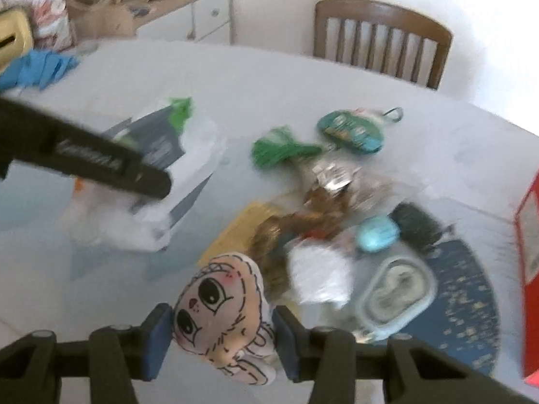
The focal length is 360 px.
### How broad is the teal egg seen at (377, 235)? Answer in a sentence.
The true width of the teal egg seen at (377, 235) is 29 mm.

### How far is the flat pink doll-face plush seen at (223, 310) from where the picture was taken? Answer in a sentence.
The range from the camera to the flat pink doll-face plush seen at (223, 310) is 133 mm.

### From the camera, how far is the yellow box seen at (237, 233)? Answer in a sentence.
Measured from the camera, the yellow box seen at (237, 233) is 270 mm away.

### The flat pink doll-face plush seen at (223, 310) and the green tassel seen at (278, 151): distance? Answer in a sentence.
The segment joining the flat pink doll-face plush seen at (223, 310) and the green tassel seen at (278, 151) has a length of 279 mm.

